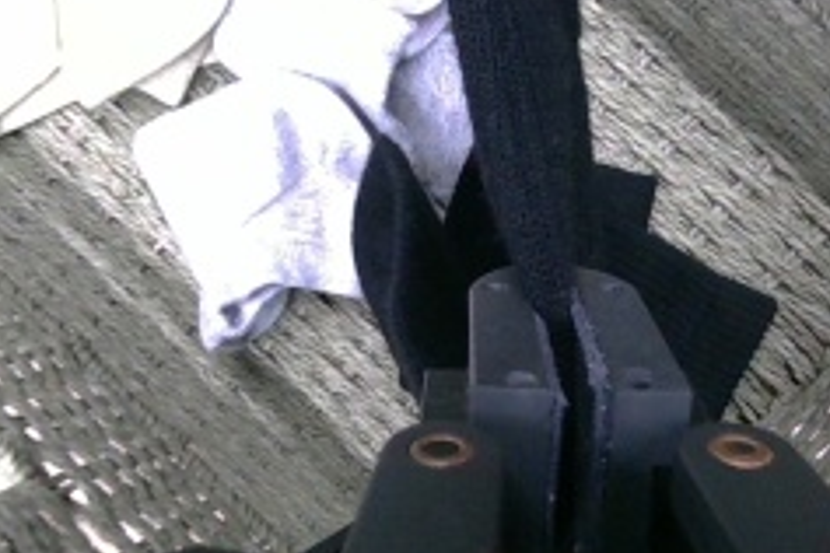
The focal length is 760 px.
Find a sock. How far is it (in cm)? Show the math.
Location: (250, 159)
Opposite edges: (231, 89), (304, 289)
Span in the image = √((304 − 231)² + (289 − 89)²) = 213 px
True span ≈ 6.4 cm
Depth = focal length × true span ÷ span in the image = 760 × 6.4 ÷ 213 = 22.8 cm
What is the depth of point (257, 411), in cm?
26.2
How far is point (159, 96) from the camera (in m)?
0.25
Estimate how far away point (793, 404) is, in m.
0.24
